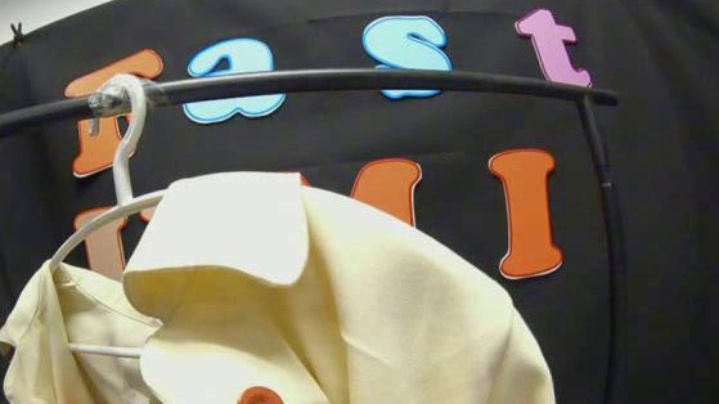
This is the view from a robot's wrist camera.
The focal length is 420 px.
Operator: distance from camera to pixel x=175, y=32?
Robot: 0.947 meters
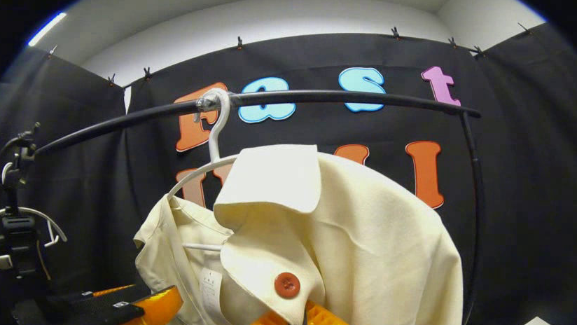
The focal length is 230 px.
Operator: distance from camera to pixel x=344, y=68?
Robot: 0.938 meters
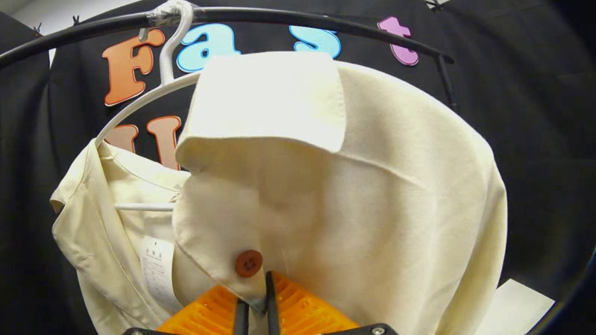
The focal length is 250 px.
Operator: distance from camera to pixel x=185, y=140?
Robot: 0.080 meters
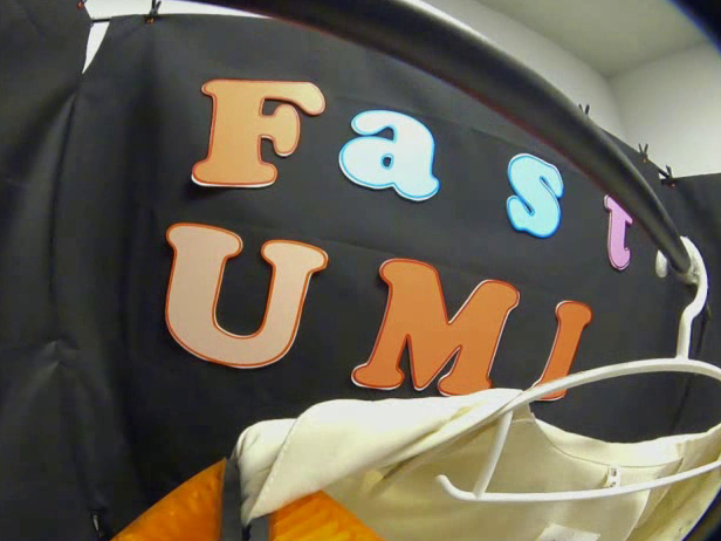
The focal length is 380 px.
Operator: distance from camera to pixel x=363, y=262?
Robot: 0.832 meters
